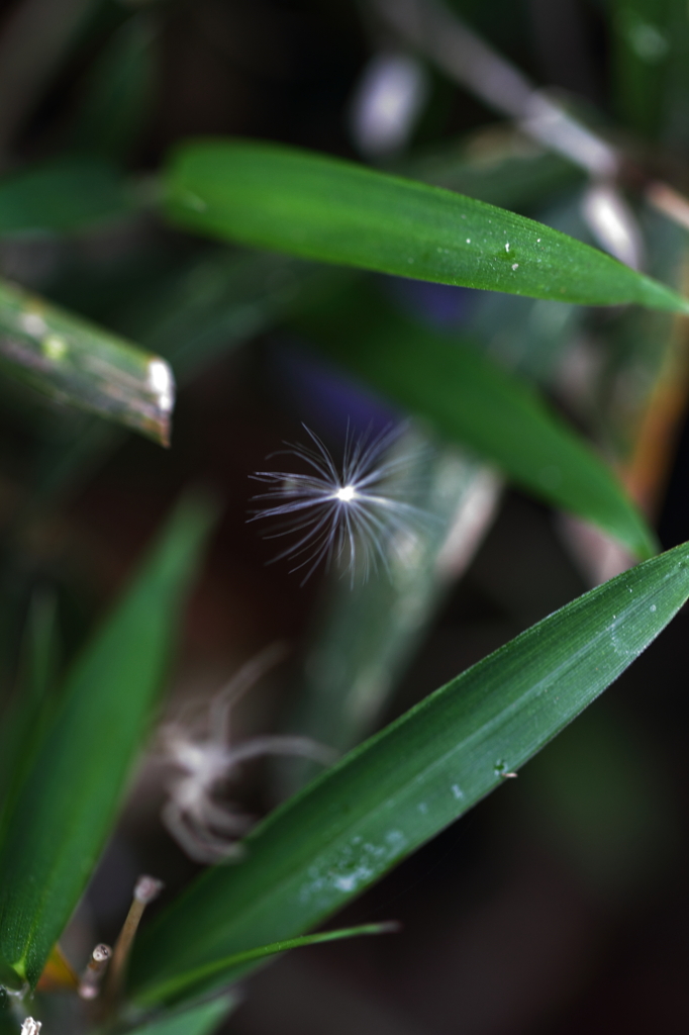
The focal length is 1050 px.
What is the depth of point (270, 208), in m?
0.104
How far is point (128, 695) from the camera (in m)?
0.103
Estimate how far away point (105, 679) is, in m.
0.103
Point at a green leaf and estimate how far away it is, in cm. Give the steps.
Position in the image: (473, 406)
Opposite edges: (324, 301), (653, 537)
Size in pixels = √((653 − 324)² + (537 − 301)²) = 405 px
True size ≈ 4.5 cm
Distance from the camera = focal length × true size / size in pixels = 1050 × 4.5 / 405 = 11.7 cm
